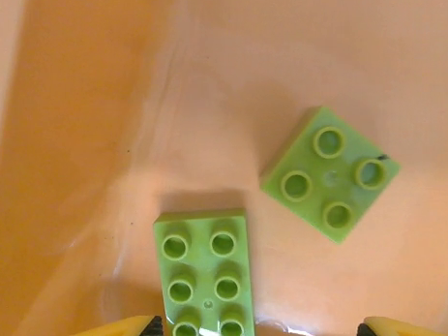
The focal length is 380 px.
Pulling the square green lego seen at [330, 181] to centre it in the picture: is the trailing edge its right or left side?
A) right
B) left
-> A
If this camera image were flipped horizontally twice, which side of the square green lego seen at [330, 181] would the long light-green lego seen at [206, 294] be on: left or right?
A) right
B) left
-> B
